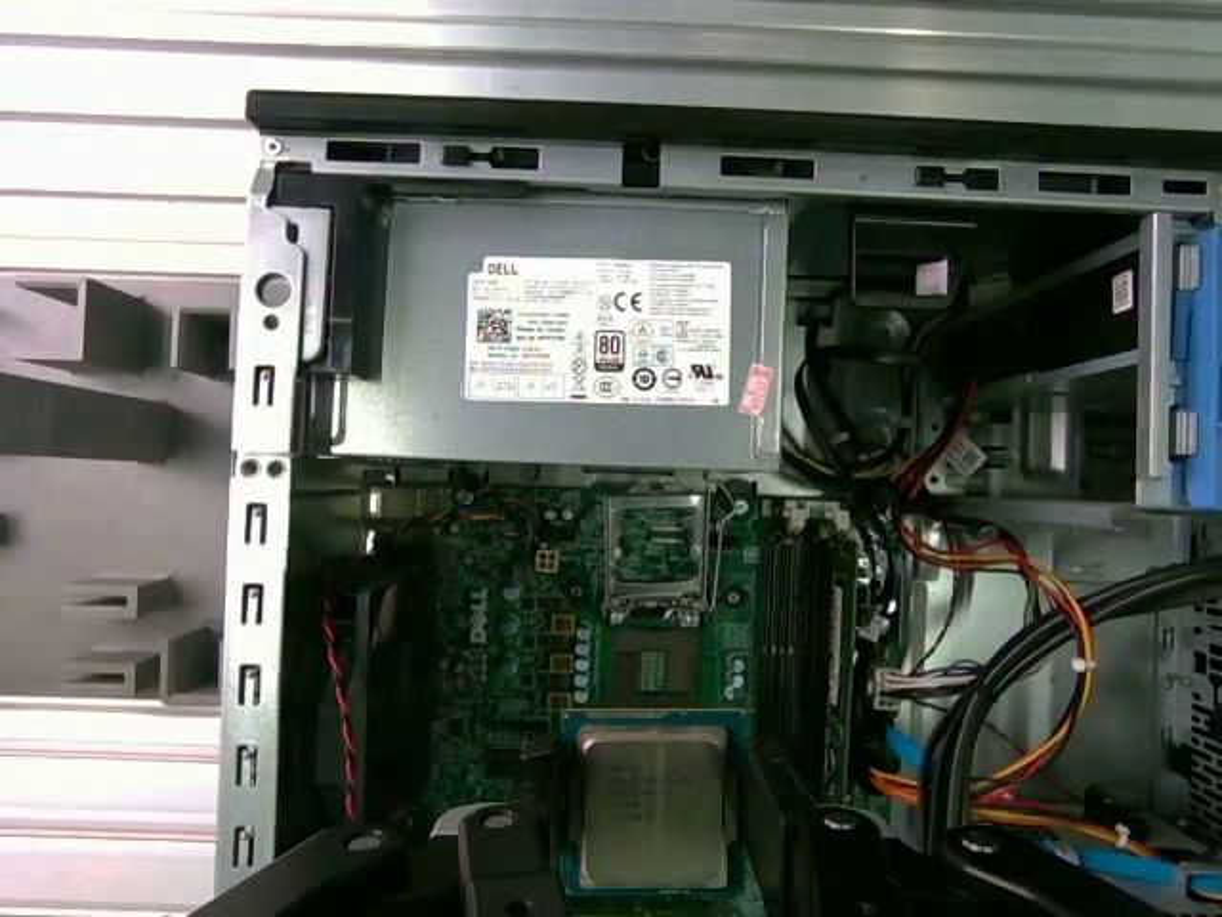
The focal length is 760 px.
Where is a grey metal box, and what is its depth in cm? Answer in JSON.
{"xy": [413, 411], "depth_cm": 22.1}
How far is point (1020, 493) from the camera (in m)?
0.370
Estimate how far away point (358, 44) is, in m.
0.385
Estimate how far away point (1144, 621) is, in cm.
38.2
